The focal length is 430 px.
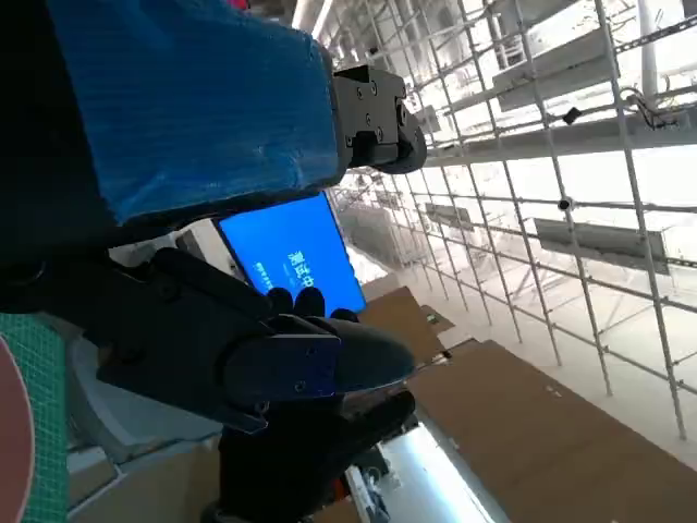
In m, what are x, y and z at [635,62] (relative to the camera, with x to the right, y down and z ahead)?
(1.633, -1.142, 2.394)

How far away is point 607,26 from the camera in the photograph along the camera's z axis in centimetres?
243.0

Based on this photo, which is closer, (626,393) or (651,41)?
(651,41)

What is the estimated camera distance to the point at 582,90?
277.3cm

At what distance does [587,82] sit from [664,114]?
0.58m

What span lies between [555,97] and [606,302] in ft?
5.32

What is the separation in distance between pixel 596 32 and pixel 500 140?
117.5 cm

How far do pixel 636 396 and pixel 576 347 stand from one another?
2.045ft

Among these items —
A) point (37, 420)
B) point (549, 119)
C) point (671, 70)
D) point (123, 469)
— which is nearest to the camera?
point (37, 420)

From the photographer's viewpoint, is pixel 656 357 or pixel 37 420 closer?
pixel 37 420

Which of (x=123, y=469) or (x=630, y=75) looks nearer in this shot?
(x=123, y=469)

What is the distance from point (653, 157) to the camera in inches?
99.40

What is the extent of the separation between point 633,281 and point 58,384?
3.53 m

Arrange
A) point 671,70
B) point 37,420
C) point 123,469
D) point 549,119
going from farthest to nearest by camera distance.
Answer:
point 549,119 → point 671,70 → point 123,469 → point 37,420

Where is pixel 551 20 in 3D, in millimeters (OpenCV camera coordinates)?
(1350, -1611, 2790)

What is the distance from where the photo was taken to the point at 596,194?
9.896ft

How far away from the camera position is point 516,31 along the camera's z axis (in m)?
2.99

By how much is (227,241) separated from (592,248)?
2932 mm

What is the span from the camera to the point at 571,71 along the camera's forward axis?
2.77 m

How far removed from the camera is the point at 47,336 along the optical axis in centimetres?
51.8

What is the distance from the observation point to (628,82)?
8.089 ft

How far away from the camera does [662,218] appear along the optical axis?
2.65 m

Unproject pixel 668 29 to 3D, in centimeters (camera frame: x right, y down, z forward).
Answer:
(166.0, -121.1, 219.2)
